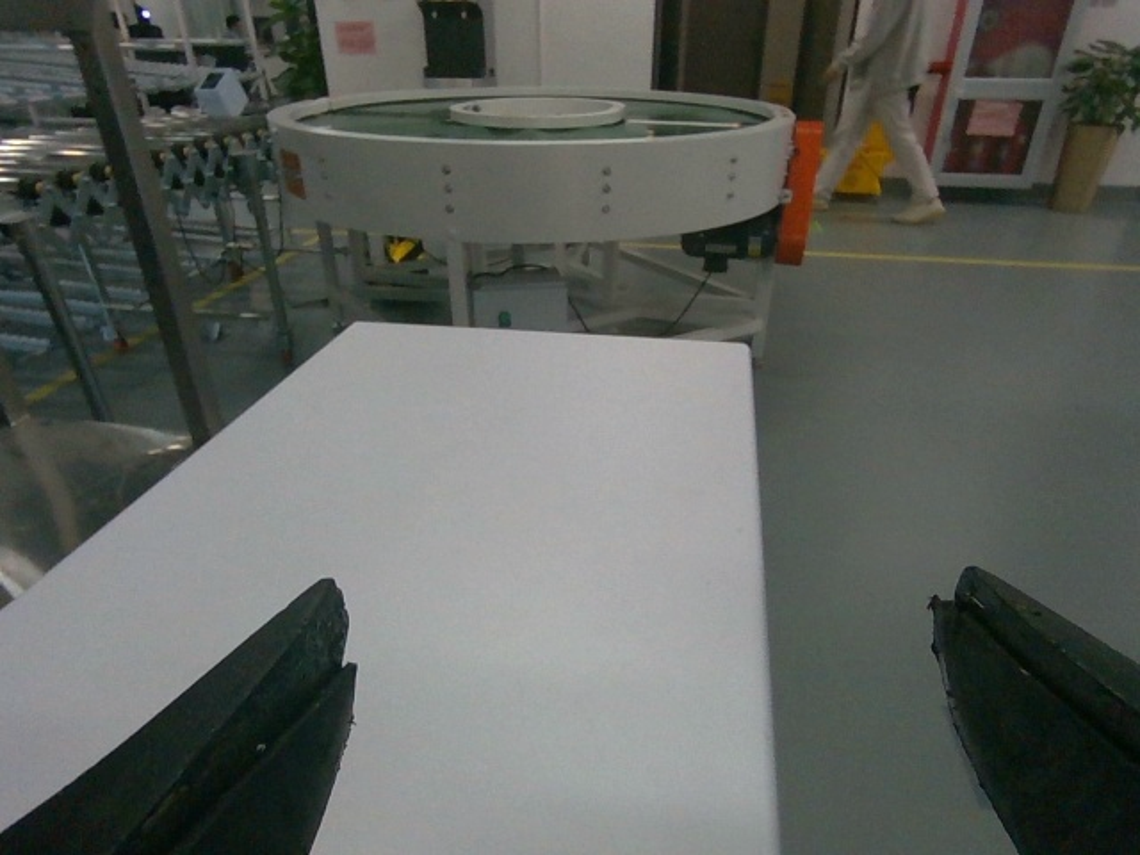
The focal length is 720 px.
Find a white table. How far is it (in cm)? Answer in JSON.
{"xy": [537, 537], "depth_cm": 53.0}
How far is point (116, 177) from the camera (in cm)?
96.8
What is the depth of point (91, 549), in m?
0.516
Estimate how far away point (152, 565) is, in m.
0.500
